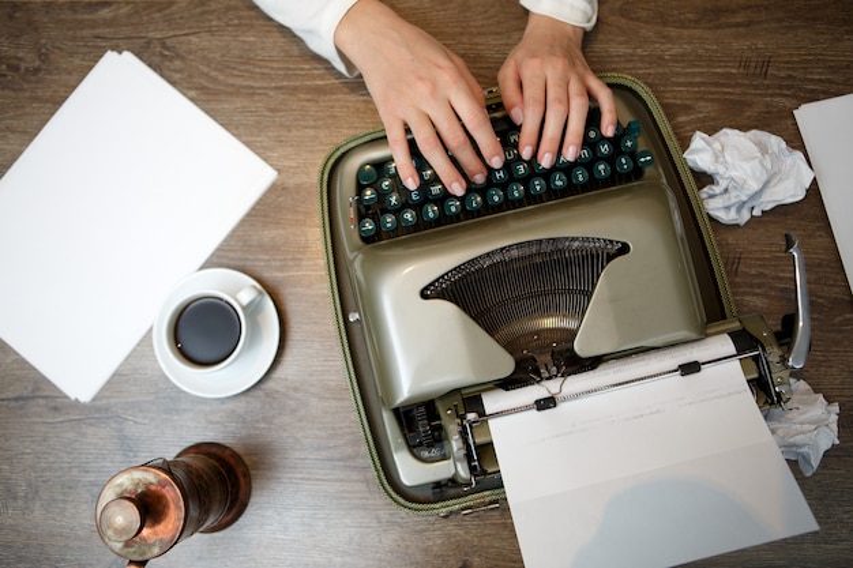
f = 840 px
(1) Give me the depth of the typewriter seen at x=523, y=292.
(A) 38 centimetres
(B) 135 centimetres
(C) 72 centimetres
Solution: (C) 72 centimetres
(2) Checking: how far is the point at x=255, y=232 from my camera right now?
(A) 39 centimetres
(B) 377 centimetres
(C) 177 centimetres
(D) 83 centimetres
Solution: (D) 83 centimetres
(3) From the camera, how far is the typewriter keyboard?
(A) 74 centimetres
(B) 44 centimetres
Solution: (A) 74 centimetres
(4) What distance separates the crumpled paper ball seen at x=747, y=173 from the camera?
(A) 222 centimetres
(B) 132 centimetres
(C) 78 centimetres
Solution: (C) 78 centimetres
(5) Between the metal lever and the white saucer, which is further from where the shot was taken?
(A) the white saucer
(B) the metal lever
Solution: (A) the white saucer
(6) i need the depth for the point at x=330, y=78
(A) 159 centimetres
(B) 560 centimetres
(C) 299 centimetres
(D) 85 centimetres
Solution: (D) 85 centimetres
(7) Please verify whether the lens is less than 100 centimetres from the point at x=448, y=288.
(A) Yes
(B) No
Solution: (A) Yes
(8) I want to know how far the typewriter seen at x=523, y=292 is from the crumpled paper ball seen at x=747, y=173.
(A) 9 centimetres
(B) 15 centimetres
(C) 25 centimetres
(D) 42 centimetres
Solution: (C) 25 centimetres
